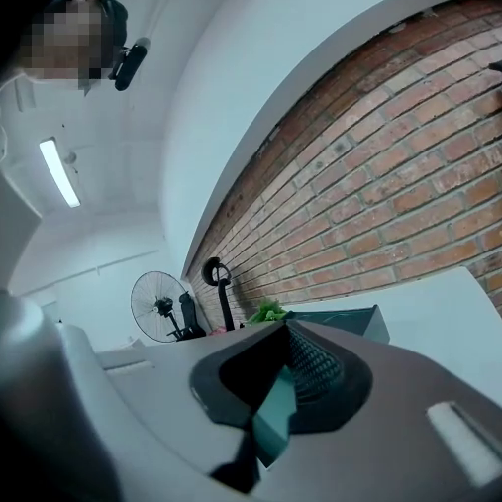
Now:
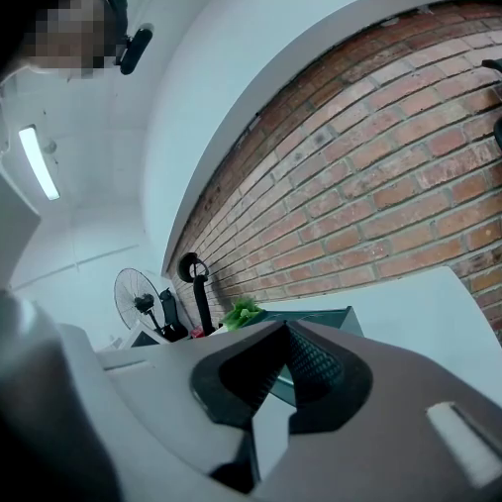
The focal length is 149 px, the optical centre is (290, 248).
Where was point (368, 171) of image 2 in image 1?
[387, 178]
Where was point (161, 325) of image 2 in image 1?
[181, 327]
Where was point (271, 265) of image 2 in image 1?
[294, 269]
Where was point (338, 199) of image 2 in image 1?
[358, 205]
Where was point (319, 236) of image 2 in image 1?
[341, 240]
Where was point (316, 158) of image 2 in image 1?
[337, 167]
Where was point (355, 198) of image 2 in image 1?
[376, 204]
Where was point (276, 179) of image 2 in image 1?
[298, 187]
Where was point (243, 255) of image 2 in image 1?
[265, 260]
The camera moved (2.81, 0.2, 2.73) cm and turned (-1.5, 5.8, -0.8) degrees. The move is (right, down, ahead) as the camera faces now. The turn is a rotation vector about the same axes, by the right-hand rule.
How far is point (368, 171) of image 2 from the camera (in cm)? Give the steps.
Same point in image 1: (387, 178)
Lens distortion: too large to triangulate
Estimated depth ≈ 33.1 cm
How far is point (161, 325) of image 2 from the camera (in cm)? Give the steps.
Same point in image 1: (181, 327)
Lens distortion: too large to triangulate
Estimated depth ≈ 183.0 cm
